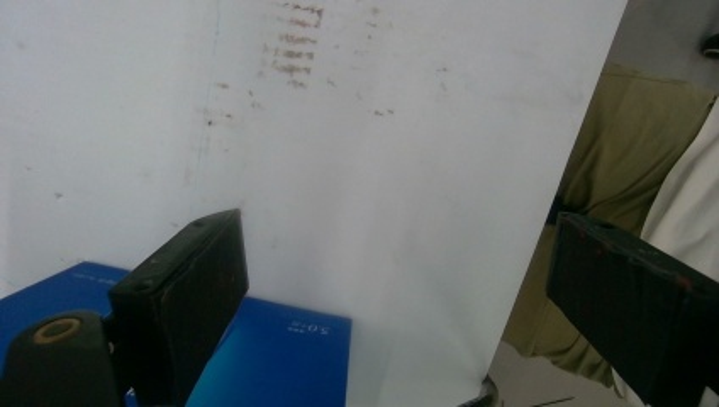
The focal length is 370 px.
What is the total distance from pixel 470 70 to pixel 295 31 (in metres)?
0.140

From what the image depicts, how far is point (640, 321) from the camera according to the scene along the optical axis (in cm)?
6.9

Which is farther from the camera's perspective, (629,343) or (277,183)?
(277,183)

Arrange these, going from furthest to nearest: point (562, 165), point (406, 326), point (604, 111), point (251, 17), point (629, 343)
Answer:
point (604, 111), point (406, 326), point (562, 165), point (251, 17), point (629, 343)

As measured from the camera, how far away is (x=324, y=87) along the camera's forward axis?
0.293 m

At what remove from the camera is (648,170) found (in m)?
0.377

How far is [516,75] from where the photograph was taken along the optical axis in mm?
291

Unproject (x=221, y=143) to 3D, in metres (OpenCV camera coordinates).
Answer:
(-0.113, -0.050, 0.302)

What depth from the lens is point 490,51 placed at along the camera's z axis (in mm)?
287

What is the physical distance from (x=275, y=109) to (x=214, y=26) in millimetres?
77

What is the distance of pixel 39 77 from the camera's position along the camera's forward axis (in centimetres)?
29.3

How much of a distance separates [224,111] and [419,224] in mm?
186

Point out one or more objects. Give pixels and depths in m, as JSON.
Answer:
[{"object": "sheet", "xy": [382, 153], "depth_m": 0.304}, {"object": "blue box", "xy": [280, 356], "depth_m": 0.261}]

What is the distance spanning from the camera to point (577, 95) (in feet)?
0.962

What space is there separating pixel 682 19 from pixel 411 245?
3.086 ft

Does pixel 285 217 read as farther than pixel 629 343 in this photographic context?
Yes

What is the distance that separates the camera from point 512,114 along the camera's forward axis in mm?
297

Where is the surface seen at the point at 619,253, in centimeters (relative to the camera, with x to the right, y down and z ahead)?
(5.2, 1.0, 7.3)
